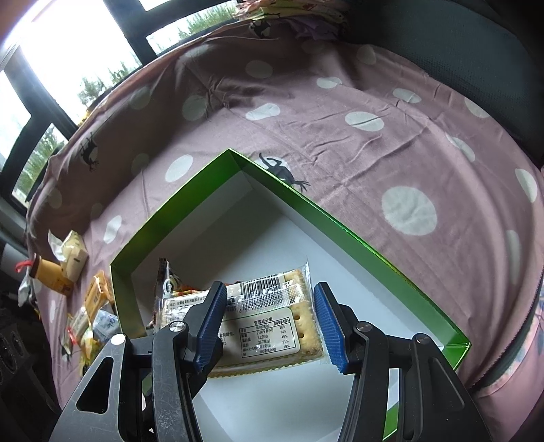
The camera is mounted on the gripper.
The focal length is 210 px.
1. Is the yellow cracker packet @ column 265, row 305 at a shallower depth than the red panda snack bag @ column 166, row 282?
yes
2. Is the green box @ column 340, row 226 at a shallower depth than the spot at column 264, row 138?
yes
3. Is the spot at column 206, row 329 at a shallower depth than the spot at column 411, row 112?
yes
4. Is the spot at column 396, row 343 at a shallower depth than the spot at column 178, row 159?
yes
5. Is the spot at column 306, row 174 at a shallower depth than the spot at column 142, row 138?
yes
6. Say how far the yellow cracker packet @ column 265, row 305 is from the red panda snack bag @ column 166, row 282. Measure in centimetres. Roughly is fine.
12
